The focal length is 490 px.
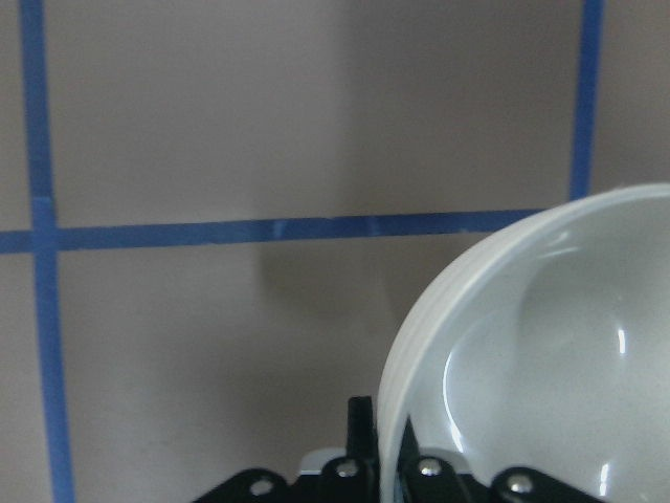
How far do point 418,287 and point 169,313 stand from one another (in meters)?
0.116

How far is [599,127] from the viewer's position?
0.230 metres

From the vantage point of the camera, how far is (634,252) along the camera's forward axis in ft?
0.560

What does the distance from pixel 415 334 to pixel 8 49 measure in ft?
0.632

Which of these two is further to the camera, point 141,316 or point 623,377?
point 141,316

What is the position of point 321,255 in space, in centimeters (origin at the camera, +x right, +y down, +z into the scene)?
(-1.0, 0.2, 22.4)

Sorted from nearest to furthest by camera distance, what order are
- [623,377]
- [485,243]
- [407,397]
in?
[407,397]
[485,243]
[623,377]

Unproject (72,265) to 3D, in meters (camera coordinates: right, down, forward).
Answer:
(-0.118, 0.007, 0.214)

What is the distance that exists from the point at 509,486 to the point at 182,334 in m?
0.167

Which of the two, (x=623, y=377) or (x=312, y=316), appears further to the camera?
(x=312, y=316)

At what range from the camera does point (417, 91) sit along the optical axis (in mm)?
215

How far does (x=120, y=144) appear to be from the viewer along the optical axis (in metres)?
0.206

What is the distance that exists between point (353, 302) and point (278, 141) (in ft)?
0.264

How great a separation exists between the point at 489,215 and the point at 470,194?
14 millimetres

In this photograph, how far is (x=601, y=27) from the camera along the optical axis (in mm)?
222

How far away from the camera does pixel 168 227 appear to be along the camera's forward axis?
0.215 meters

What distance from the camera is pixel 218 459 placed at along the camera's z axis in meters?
0.240

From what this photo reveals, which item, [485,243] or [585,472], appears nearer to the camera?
[485,243]

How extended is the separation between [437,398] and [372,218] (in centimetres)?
8.4

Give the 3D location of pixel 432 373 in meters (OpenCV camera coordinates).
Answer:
(0.033, 0.046, 0.182)

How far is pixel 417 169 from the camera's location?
0.222m

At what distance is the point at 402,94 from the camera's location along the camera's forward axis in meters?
0.215

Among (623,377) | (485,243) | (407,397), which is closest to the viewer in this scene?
(407,397)
